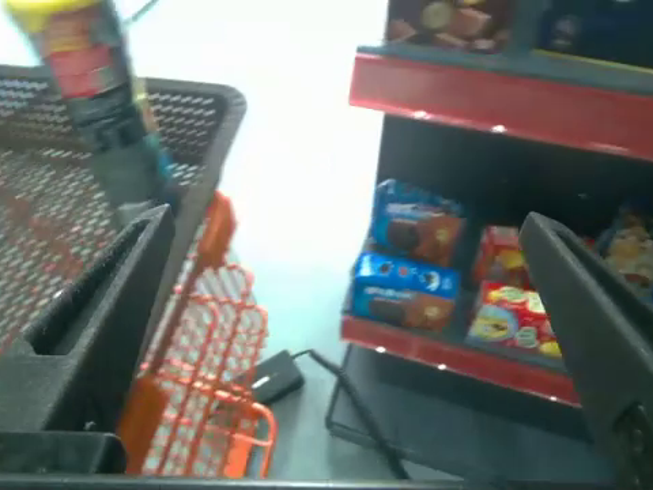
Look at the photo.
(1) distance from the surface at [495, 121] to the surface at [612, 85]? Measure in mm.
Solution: I get 76mm.
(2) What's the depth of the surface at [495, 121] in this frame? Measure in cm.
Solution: I'd estimate 34.0cm.
